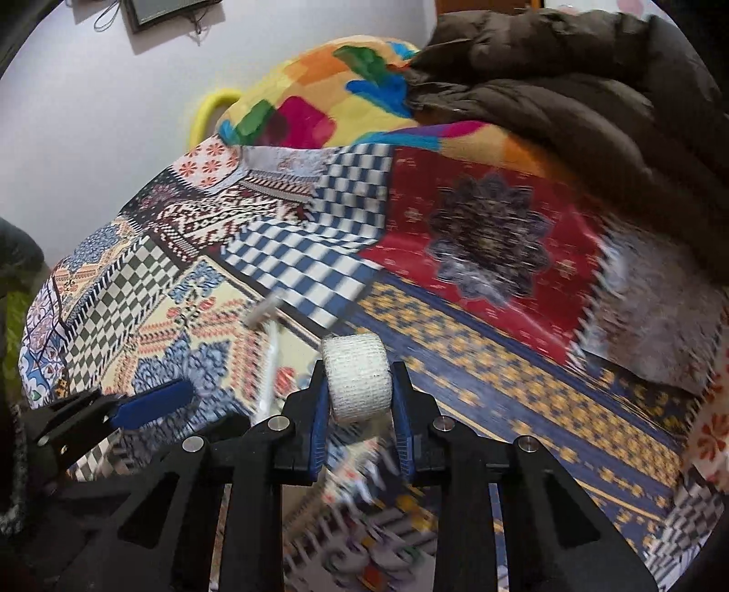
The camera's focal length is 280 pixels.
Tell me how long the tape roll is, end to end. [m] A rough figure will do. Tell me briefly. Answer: around 0.03 metres
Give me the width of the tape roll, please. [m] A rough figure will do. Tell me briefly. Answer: About 0.02 metres.
